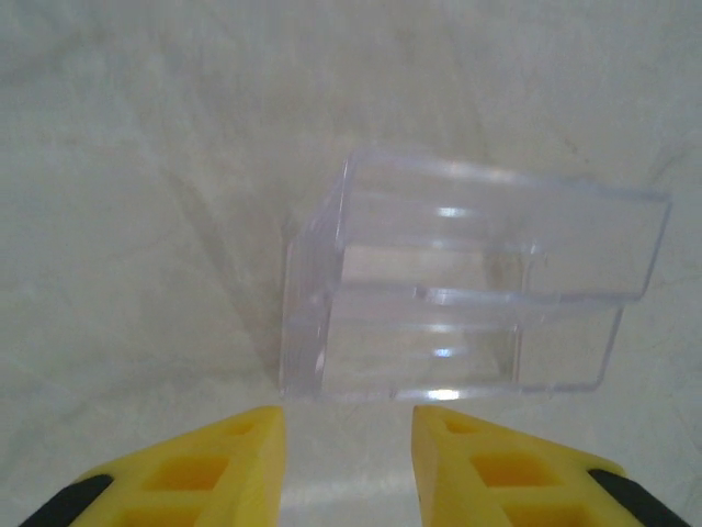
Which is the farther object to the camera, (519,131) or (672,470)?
(672,470)

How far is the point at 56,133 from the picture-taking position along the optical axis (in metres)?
0.135

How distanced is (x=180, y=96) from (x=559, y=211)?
0.535 feet

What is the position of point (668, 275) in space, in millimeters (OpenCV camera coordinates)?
(164, 5, 215)

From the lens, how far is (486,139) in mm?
179

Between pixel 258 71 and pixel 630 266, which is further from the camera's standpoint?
pixel 630 266

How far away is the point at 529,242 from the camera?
0.621ft

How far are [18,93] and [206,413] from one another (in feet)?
0.396

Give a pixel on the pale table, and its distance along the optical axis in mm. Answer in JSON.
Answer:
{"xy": [133, 165], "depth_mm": 142}

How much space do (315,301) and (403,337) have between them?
4.0 centimetres

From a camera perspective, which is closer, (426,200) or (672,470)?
(426,200)

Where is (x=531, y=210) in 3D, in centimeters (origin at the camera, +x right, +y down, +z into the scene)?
(8.2, -2.4, 18.8)

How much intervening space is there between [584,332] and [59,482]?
223mm

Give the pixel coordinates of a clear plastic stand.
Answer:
(461, 298)

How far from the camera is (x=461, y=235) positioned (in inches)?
7.06

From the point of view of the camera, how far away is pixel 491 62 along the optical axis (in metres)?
0.177

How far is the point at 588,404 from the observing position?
207 mm

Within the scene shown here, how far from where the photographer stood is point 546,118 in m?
0.187

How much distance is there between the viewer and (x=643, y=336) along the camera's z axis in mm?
214
